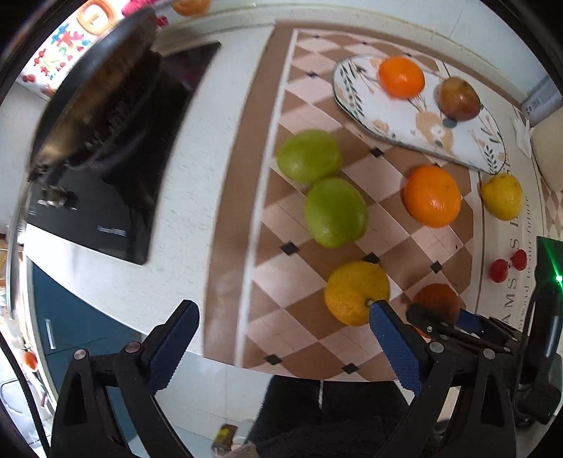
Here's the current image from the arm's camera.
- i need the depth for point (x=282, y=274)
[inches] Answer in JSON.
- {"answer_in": 8.4}
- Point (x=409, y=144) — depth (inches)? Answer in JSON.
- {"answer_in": 7.3}
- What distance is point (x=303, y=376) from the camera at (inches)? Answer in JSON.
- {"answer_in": 7.8}
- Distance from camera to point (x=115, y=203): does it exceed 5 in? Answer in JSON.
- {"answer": true}
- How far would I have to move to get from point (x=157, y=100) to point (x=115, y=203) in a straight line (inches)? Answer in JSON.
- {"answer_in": 7.0}
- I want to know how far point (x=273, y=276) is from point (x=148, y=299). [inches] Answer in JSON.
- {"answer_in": 6.5}
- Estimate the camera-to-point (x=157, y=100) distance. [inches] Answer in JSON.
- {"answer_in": 10.0}
